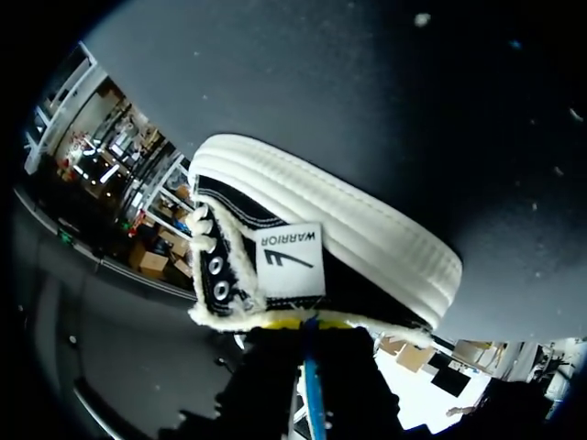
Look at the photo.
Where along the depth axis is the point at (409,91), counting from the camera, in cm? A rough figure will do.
The depth is 3 centimeters.
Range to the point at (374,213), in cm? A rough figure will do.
The camera is 9 centimeters from the point at (374,213).
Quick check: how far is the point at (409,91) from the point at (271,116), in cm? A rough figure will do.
Close to 7 centimeters.
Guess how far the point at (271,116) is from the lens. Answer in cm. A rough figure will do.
Close to 8 centimeters.
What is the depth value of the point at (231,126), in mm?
It's roughly 112 millimeters from the lens.
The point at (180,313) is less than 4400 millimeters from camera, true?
Yes.
